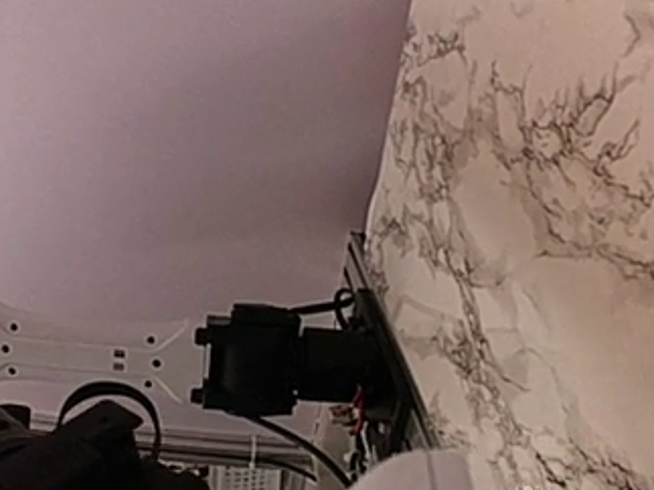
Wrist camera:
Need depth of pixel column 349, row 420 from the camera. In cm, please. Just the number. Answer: 52.6
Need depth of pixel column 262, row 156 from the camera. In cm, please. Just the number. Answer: 72.2
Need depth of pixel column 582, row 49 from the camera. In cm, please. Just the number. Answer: 29.4
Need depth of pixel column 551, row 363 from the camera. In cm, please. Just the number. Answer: 29.4
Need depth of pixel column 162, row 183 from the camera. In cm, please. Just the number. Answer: 72.2
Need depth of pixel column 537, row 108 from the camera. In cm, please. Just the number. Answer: 33.6
